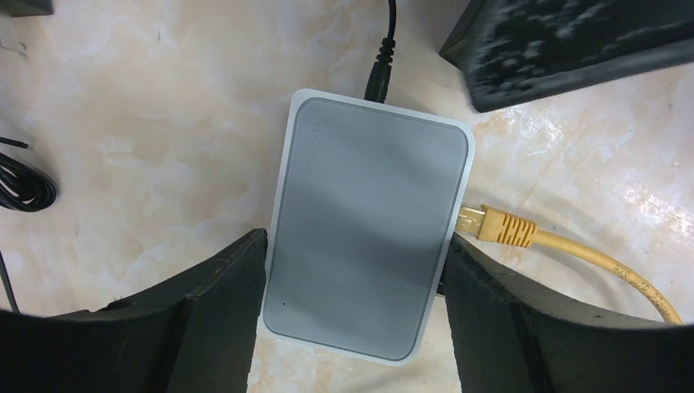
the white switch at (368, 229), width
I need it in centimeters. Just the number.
6.8
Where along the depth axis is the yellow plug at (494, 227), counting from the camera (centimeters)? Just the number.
13.9
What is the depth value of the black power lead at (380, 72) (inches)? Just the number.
5.2
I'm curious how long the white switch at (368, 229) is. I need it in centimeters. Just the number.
10.1
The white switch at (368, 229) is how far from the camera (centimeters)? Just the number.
13.5
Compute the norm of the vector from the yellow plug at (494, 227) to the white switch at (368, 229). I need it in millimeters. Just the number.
50
